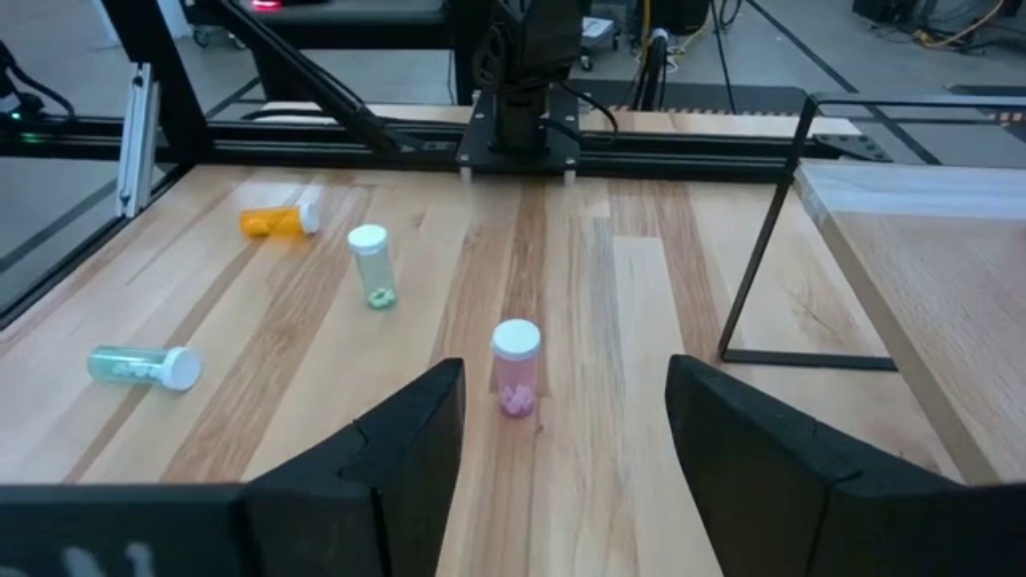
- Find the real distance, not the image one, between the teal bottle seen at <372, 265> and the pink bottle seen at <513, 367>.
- 143mm
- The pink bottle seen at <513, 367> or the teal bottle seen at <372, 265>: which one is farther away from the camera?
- the teal bottle
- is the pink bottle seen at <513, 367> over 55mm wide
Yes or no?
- no
